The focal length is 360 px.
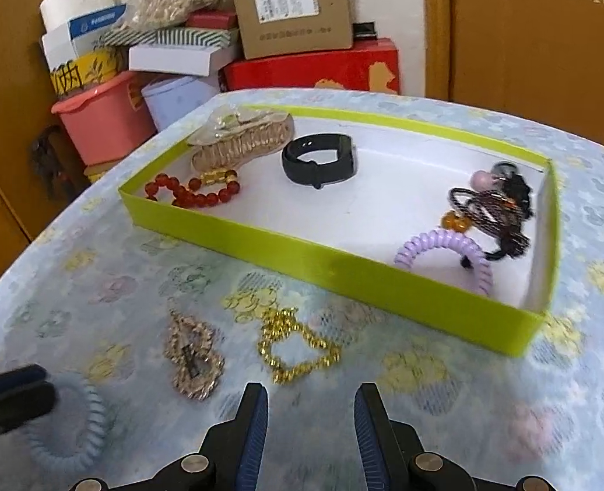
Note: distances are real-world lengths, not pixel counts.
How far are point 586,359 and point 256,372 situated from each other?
16.3 cm

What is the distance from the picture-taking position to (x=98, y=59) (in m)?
0.679

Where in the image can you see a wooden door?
[568,1]

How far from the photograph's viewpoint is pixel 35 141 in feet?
2.243

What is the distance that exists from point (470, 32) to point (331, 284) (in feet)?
2.924

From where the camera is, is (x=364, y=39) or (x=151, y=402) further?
(x=364, y=39)

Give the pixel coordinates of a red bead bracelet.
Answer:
(189, 190)

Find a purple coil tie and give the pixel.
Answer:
(450, 252)

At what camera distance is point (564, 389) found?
121 millimetres

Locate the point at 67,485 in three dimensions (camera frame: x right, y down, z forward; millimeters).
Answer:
(-116, 108, 116)

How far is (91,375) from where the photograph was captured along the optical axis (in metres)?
0.163

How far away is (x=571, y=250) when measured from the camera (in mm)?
182

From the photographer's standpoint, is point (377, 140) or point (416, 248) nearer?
point (416, 248)

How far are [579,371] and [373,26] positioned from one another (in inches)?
36.32

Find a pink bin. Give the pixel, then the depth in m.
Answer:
(106, 118), 0.743 m

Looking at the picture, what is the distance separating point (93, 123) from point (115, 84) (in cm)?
11.0

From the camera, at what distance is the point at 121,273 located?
0.222 meters

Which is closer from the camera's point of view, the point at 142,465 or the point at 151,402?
the point at 142,465

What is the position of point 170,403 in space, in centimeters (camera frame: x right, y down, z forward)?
(-6.2, 7.1, 14.7)

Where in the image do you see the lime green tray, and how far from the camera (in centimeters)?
(327, 269), 17.1 centimeters

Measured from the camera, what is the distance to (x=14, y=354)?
183 mm

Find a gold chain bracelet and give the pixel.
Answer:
(296,342)

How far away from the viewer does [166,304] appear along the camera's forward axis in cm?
19.4
